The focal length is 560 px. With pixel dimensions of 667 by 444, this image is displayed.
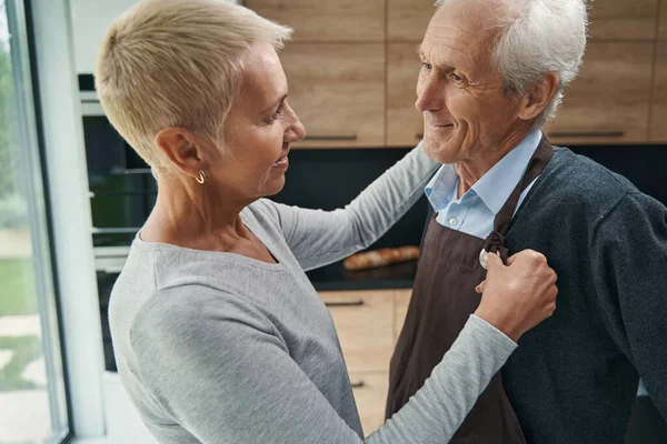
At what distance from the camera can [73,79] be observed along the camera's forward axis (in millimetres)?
2156

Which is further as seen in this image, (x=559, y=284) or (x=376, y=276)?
(x=376, y=276)

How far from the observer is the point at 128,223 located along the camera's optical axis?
2.18 meters

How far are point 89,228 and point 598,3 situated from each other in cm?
227

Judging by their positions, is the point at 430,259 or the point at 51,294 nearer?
the point at 430,259

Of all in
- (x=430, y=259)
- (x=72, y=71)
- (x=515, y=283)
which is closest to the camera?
(x=515, y=283)

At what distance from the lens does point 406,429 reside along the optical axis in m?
0.83

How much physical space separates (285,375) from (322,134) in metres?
1.79

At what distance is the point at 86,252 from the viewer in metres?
2.30

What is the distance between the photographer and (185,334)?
703 mm

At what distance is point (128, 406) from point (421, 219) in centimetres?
161

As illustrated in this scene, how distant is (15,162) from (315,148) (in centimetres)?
125

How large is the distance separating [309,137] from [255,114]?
168cm

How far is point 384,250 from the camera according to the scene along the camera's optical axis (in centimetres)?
263

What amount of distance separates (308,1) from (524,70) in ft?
5.07

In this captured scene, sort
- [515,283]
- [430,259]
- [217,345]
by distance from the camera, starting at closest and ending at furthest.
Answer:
1. [217,345]
2. [515,283]
3. [430,259]

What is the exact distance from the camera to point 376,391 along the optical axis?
2438 millimetres

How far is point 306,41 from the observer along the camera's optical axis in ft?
7.70

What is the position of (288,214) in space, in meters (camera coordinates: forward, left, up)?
(1.19, 0.10, 0.02)

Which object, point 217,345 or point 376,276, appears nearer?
point 217,345

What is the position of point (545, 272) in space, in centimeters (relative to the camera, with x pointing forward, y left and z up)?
(91, -34, -8)

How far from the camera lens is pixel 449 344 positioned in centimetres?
114

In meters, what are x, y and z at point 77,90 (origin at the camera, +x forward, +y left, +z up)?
(2.14, 0.98, 0.50)
